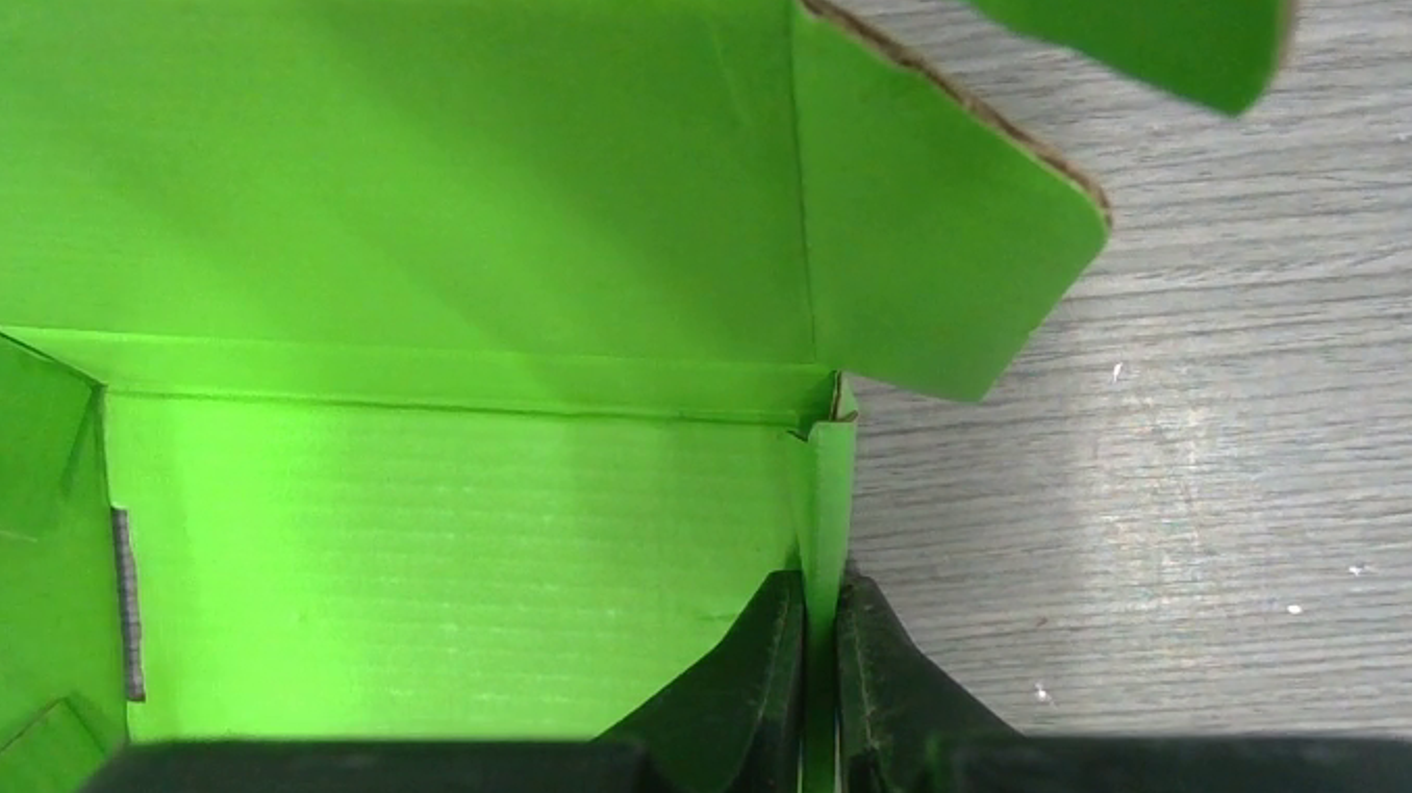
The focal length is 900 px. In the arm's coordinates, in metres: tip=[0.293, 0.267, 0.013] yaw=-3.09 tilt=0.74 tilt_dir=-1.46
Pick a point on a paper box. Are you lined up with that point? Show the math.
Paper box: at (450, 252)
Spot straight below the gripper: (818, 591)
Error right in the image ≈ -0.040 m
Error up in the image ≈ 0.051 m
Image right, in the arm's axes = (cos(yaw), sin(yaw)) = (cos(-3.09), sin(-3.09)) = (-0.999, -0.052)
Image up, in the arm's axes = (-sin(yaw), cos(yaw)) = (0.052, -0.999)
Move = error right * image right + error up * image up = -0.040 * (-0.999, -0.052) + 0.051 * (0.052, -0.999) = (0.043, -0.049) m
Target = tip + move = (0.293, 0.267) + (0.043, -0.049) = (0.336, 0.218) m
Length of the move = sqrt(0.043^2 + (-0.049)^2) = 0.065 m
Lined up (within 0.02 m)? 0.065 >= 0.02, so no
